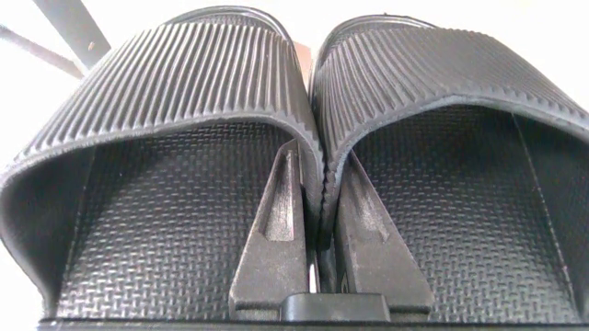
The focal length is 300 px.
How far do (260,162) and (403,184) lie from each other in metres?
0.064

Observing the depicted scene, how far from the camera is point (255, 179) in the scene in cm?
12.9

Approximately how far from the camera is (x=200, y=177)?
5.19 inches

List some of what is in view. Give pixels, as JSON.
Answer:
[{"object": "black slippers", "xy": [184, 101]}]

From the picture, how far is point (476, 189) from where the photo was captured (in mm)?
131

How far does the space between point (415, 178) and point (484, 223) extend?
1.26 inches

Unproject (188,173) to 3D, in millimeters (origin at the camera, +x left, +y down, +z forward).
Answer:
(46, 4, 132)

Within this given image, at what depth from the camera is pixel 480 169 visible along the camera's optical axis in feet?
0.437

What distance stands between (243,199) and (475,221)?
0.316 ft

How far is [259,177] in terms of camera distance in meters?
0.129

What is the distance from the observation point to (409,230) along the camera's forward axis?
0.406 ft

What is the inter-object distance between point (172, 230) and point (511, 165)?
0.145 metres

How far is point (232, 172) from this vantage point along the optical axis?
0.432ft

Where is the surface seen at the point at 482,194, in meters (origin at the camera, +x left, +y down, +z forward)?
(-0.082, 0.013, 0.129)

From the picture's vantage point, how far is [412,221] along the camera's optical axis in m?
0.126
